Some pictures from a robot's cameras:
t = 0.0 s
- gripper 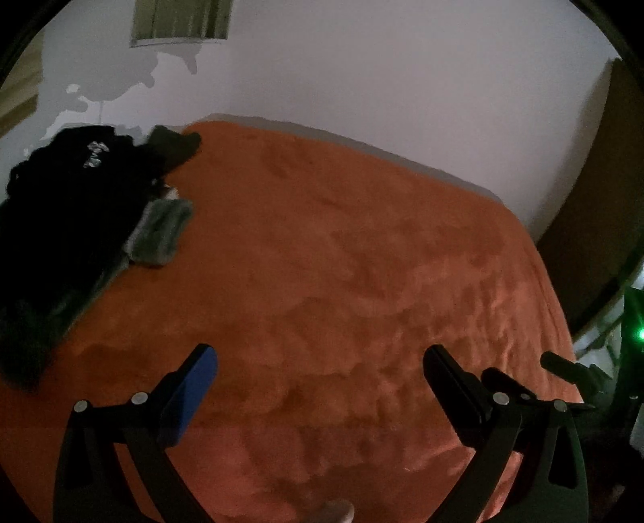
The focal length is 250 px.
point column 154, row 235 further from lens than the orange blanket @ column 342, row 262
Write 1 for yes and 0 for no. 0
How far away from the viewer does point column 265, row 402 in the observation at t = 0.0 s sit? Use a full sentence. The depth of point column 265, row 402 in the observation at t = 0.0 s is 241 mm.
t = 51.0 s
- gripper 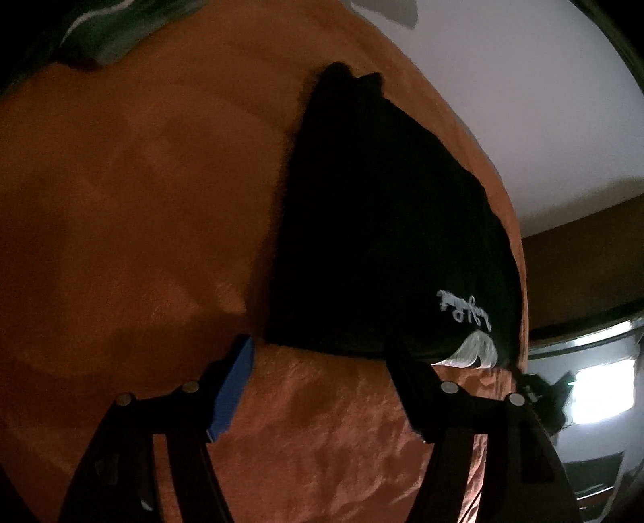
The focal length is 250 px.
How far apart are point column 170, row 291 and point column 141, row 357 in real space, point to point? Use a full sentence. Going straight from point column 170, row 291 to point column 141, row 357 covers 32 mm.
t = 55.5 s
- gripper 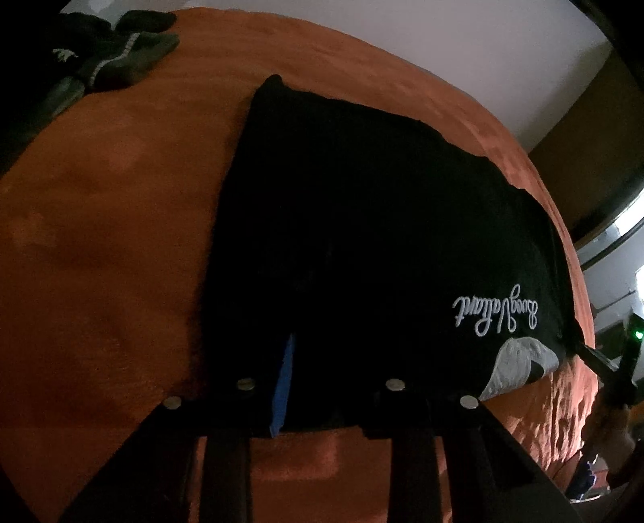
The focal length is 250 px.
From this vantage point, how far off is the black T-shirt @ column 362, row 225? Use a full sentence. Looking through the camera, the black T-shirt @ column 362, row 225 is about 163 mm away.
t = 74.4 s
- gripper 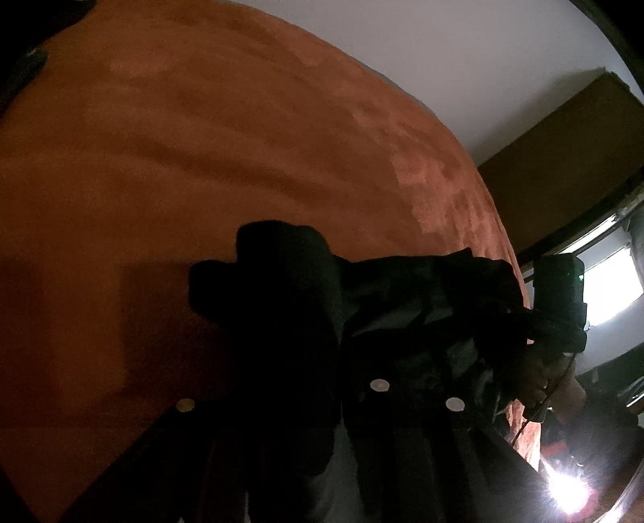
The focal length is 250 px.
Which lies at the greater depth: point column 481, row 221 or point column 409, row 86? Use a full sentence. When point column 481, row 221 and point column 409, row 86 are compared by camera distance, the farther is point column 409, row 86.
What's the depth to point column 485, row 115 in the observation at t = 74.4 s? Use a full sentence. The camera is separated from point column 485, row 115 in the observation at t = 74.4 s by 724 mm.
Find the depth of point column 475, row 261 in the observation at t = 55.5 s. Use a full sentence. From the look of it, point column 475, row 261 in the observation at t = 55.5 s is 186 mm from the camera.
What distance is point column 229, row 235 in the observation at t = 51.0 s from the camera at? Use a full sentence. Point column 229, row 235 in the observation at t = 51.0 s appears at a camera distance of 112 mm.
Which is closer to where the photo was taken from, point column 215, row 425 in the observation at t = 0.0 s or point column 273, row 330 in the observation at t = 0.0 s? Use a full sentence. Between point column 215, row 425 in the observation at t = 0.0 s and point column 273, row 330 in the observation at t = 0.0 s, the lens is nearest to point column 215, row 425 in the observation at t = 0.0 s.
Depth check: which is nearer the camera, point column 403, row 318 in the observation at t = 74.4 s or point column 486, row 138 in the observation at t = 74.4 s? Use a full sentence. Comparing how far point column 403, row 318 in the observation at t = 74.4 s and point column 486, row 138 in the observation at t = 74.4 s are from the camera, the nearer is point column 403, row 318 in the observation at t = 74.4 s.
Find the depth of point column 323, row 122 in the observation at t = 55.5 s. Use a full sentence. The distance from the camera to point column 323, row 122 in the observation at t = 55.5 s is 199 mm.
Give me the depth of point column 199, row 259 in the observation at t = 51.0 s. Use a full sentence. Point column 199, row 259 in the observation at t = 51.0 s has a depth from the camera of 102 mm.
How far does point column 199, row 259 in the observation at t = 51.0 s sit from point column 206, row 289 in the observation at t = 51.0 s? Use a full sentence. The 3D distance between point column 206, row 289 in the observation at t = 51.0 s and point column 199, row 259 in the observation at t = 51.0 s comes to 14 mm.
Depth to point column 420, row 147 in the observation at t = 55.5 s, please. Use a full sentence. Point column 420, row 147 in the observation at t = 55.5 s lies at roughly 228 mm from the camera.
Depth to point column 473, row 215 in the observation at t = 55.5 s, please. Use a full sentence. The camera is separated from point column 473, row 215 in the observation at t = 55.5 s by 208 mm.
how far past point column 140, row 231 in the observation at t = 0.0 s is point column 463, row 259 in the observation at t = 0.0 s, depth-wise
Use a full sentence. Seen from the camera, point column 463, row 259 in the observation at t = 0.0 s lies further off than point column 140, row 231 in the observation at t = 0.0 s by about 160 mm.
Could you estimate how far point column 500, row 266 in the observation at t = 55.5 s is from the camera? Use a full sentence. The depth of point column 500, row 266 in the observation at t = 55.5 s is 194 mm.
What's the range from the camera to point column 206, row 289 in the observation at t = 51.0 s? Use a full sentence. Point column 206, row 289 in the observation at t = 51.0 s has a depth from the camera of 102 mm.
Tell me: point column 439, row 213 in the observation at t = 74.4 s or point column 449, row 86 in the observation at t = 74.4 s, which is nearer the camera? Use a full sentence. Of point column 439, row 213 in the observation at t = 74.4 s and point column 449, row 86 in the observation at t = 74.4 s, the lower depth value goes to point column 439, row 213 in the observation at t = 74.4 s.
